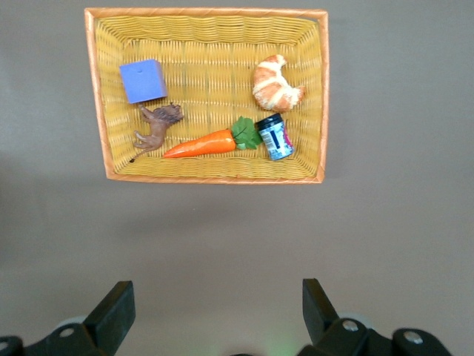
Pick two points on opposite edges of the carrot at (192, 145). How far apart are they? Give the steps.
True span ~ 13.4 cm
Edge pixels: (167, 150), (234, 139)
Span in pixels = sqrt((234 - 167)**2 + (150 - 139)**2) = 68 px
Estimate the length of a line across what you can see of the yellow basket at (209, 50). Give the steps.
True span ~ 39.5 cm
Edge pixels: (95, 96), (328, 96)
Span in pixels = 328 - 95 = 233 px
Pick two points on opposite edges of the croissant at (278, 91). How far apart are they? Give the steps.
True span ~ 9.5 cm
Edge pixels: (260, 63), (290, 108)
Span in pixels = sqrt((290 - 260)**2 + (108 - 63)**2) = 54 px
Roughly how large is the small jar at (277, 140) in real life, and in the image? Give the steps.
True span ~ 7.7 cm
Edge pixels: (267, 118), (284, 157)
Span in pixels = sqrt((284 - 267)**2 + (157 - 118)**2) = 43 px
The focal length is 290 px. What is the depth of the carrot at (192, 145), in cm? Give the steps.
Distance = focal length * true span / span in pixels = 290 * 13.4 / 68 = 57.1 cm
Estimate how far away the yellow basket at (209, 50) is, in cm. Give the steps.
Distance = focal length * true span / span in pixels = 290 * 39.5 / 233 = 49.2 cm
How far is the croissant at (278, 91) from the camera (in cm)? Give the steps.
Distance = focal length * true span / span in pixels = 290 * 9.5 / 54 = 51.0 cm
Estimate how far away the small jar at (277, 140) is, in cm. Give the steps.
Distance = focal length * true span / span in pixels = 290 * 7.7 / 43 = 51.9 cm
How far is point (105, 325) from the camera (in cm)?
11.6
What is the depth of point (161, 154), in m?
0.56
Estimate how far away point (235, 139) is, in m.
0.53
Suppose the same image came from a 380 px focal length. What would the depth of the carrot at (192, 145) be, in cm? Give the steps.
Distance = focal length * true span / span in pixels = 380 * 13.4 / 68 = 74.9 cm
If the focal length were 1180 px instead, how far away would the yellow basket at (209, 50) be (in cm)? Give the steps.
Distance = focal length * true span / span in pixels = 1180 * 39.5 / 233 = 200.0 cm
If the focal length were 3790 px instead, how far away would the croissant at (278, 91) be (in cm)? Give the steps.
Distance = focal length * true span / span in pixels = 3790 * 9.5 / 54 = 666.8 cm
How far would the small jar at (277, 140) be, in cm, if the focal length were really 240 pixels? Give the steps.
Distance = focal length * true span / span in pixels = 240 * 7.7 / 43 = 43.0 cm
